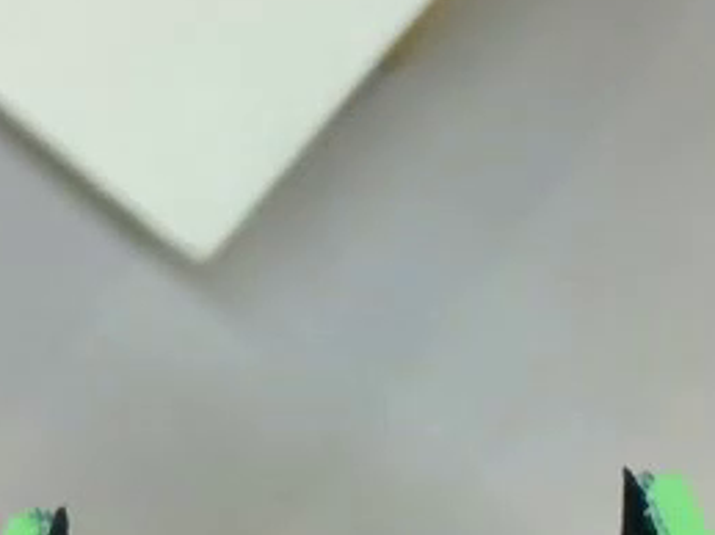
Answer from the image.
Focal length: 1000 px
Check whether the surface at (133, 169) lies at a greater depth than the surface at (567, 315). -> Nope.
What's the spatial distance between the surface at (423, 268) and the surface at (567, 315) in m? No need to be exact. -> 0.06 m.
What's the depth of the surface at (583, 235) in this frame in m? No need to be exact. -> 0.41 m.
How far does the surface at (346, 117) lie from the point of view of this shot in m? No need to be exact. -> 0.40 m.
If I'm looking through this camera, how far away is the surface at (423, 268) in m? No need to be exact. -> 0.40 m.
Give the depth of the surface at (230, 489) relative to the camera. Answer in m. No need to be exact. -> 0.39 m.
